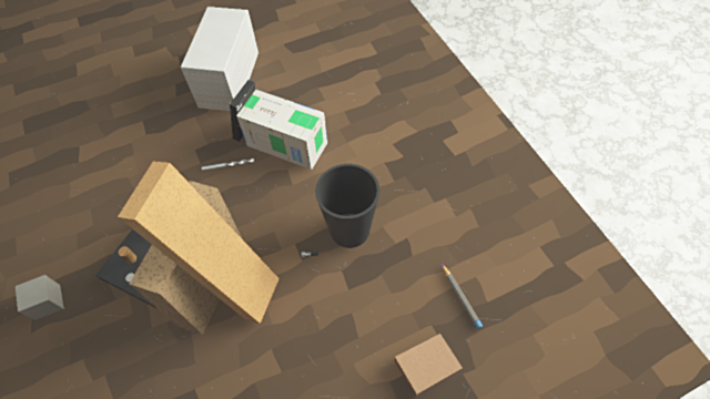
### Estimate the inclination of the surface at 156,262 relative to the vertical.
Approximately 90 deg.

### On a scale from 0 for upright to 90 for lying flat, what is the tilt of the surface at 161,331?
Approximately 90 deg.

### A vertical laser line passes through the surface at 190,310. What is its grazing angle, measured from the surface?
Approximately 0 deg.

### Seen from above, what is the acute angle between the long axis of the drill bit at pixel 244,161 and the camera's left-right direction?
Approximately 11 deg.

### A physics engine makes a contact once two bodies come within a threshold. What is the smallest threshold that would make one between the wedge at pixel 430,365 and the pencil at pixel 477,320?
Approximately 3.8cm.

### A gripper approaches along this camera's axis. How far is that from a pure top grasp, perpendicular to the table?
Approximately 30 deg.

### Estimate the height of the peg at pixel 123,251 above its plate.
Approximately 2.2cm.

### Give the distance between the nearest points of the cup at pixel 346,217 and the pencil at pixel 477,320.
Approximately 9.4cm.

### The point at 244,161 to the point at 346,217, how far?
Approximately 21.9cm.

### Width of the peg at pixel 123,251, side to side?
Approximately 1.2cm.

